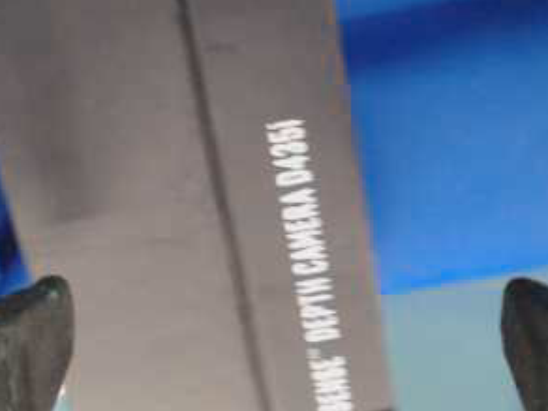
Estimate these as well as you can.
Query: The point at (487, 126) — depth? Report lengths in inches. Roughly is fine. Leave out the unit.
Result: 11
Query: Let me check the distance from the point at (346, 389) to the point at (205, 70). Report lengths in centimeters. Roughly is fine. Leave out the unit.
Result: 6
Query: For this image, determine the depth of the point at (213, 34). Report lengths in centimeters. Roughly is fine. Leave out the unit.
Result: 17
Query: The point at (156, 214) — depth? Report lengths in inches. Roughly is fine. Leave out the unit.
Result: 7
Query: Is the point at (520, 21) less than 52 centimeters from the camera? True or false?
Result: true
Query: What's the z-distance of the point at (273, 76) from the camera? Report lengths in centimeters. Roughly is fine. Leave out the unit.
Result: 17
